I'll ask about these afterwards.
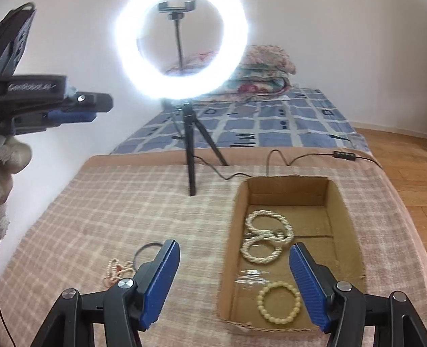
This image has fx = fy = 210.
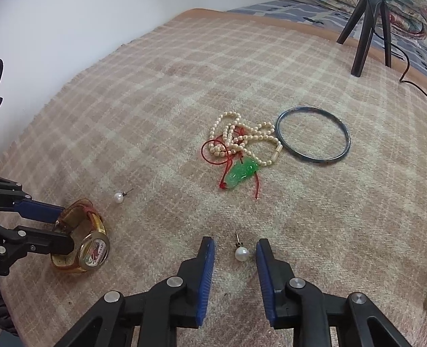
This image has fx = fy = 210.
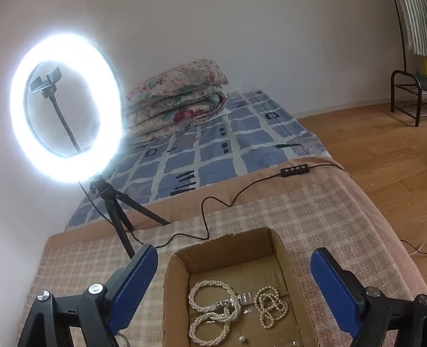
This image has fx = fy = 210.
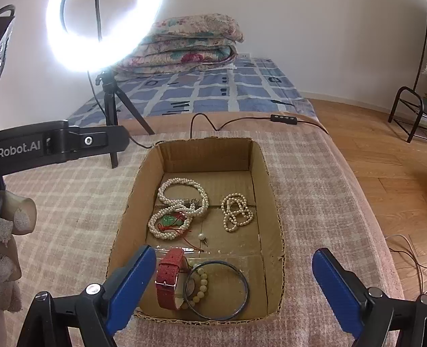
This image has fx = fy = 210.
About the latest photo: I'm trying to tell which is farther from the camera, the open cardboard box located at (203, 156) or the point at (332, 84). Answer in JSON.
{"answer": "point at (332, 84)"}
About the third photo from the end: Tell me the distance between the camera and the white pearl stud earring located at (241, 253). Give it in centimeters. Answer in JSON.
{"answer_cm": 11.9}
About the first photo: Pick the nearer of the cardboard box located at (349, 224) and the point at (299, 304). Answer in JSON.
{"answer": "point at (299, 304)"}
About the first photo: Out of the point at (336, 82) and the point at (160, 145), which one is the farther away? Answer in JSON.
{"answer": "point at (336, 82)"}
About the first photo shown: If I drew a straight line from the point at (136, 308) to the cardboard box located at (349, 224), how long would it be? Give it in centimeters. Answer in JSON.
{"answer_cm": 28.9}
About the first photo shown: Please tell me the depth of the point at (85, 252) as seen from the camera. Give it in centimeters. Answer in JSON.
{"answer_cm": 35.4}
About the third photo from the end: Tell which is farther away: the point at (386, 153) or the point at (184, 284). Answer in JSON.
{"answer": "point at (386, 153)"}
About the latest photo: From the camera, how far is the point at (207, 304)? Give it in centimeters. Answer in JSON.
{"answer_cm": 19.3}
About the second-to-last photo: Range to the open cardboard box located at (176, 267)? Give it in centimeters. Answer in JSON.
{"answer_cm": 29.9}
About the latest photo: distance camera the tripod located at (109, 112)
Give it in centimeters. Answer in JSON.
{"answer_cm": 38.1}
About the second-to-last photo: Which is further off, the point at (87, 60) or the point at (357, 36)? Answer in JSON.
{"answer": "point at (357, 36)"}
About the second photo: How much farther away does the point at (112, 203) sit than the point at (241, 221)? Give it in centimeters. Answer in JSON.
{"answer_cm": 2.6}
